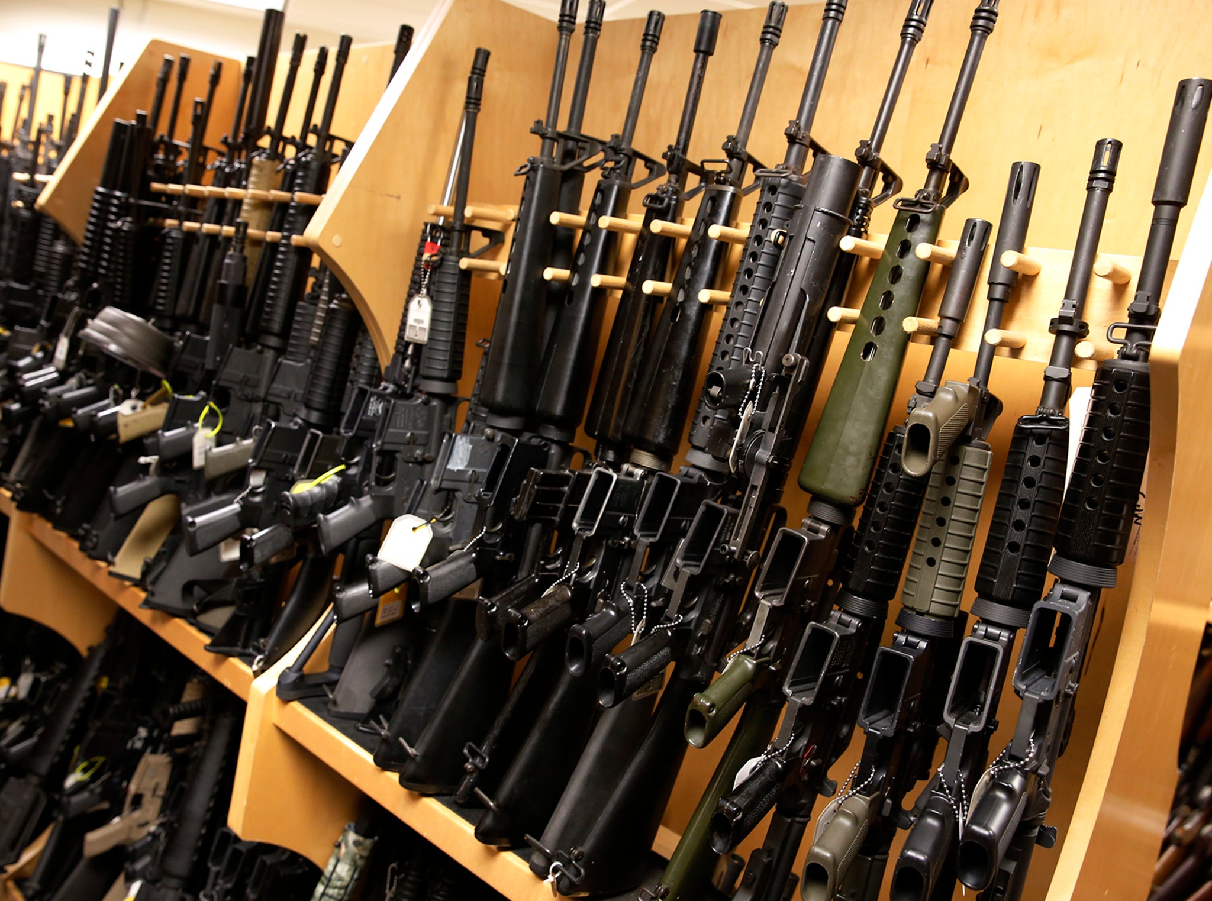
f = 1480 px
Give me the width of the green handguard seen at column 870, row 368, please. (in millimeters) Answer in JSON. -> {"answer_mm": 57}
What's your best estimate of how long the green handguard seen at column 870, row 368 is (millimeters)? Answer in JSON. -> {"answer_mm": 295}
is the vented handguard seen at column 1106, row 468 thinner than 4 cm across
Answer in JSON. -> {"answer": false}
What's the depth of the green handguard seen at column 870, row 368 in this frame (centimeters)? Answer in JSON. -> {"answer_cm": 145.6}
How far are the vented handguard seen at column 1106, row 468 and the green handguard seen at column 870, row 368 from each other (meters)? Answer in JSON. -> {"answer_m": 0.284}
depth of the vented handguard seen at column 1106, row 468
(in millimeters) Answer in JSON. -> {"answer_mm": 1243}
